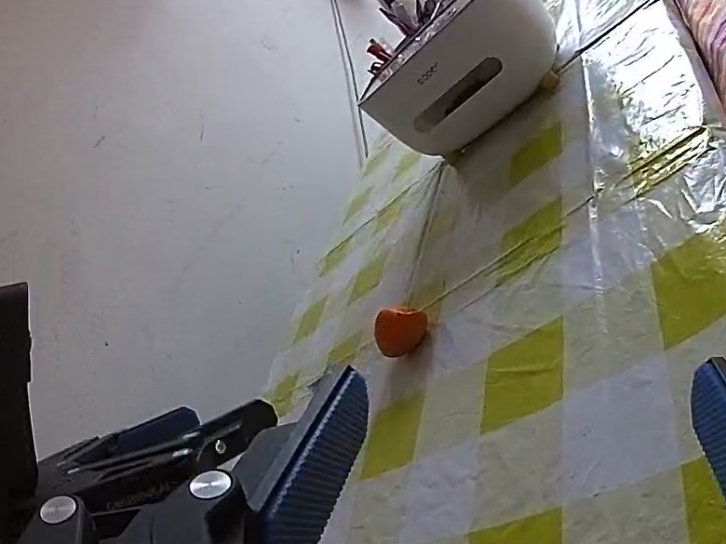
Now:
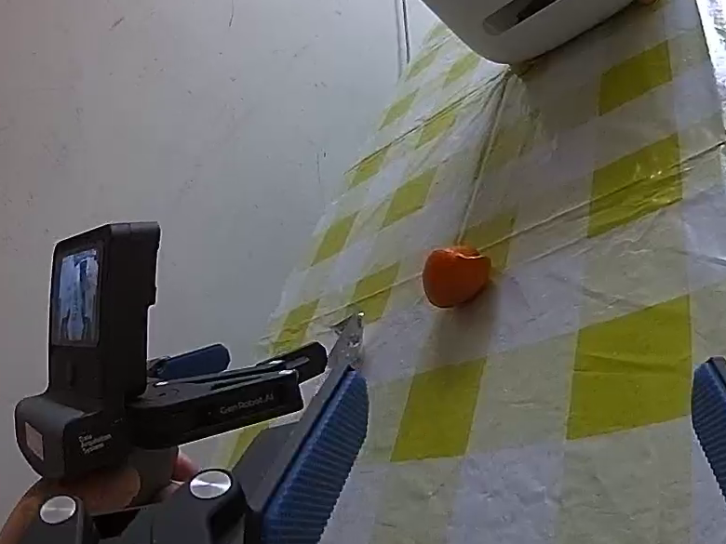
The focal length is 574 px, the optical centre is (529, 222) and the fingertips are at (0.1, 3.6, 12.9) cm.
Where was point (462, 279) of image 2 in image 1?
[404, 332]
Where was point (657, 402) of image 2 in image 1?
[541, 395]
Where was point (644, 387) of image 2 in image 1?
[532, 386]
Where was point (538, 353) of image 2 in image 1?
[461, 378]
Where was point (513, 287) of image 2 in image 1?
[444, 333]
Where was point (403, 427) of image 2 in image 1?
[368, 452]
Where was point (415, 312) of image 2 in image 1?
[374, 367]
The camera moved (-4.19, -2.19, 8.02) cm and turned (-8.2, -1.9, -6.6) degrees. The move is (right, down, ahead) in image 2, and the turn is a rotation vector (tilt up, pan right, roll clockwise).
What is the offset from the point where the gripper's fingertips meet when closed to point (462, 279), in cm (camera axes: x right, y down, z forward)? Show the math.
Match in image 1: (404, 332)
Lens distortion: small
Without the rotation = (404, 332) rotated by (8.2, 1.9, 6.6) degrees = (419, 235)
Parallax in y = 235 − 279 = -44 px
Pixels from centre = 235 − 222 = 13 px
Depth = (focal length × move down − pixels from centre × move ahead) ÷ parallax = (574 × (-2.19) − 13 × 8.02) ÷ (-44) = (-1257.06 − 104.26) ÷ (-44) = -1361.32 ÷ (-44) = 30.9 cm
Right of the camera = (x − centre x) × depth ÷ focal length = (462 − 529) × 30.9 ÷ 574 = -3.6 cm
Down from the camera = (y − centre y) × depth ÷ focal length = (279 − 222) × 30.9 ÷ 574 = 3.1 cm
From the fingertips = (right, down, depth) − fingertips = (-3.6, 3.1, 30.9) − (0.1, 3.6, 12.9) = (-3.7, -0.5, 18.0) cm
Between the fingers? no
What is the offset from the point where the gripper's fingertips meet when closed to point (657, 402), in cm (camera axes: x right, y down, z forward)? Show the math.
Match in image 1: (541, 395)
Lens distortion: too large to triangulate
Depth ≈ 20.7 cm
Right of the camera ≈ 4.9 cm
Down from the camera ≈ 6.8 cm
From the fingertips = (right, down, depth) − fingertips = (4.9, 6.8, 20.7) − (0.1, 3.6, 12.9) = (4.8, 3.2, 7.8) cm
Between the fingers? no
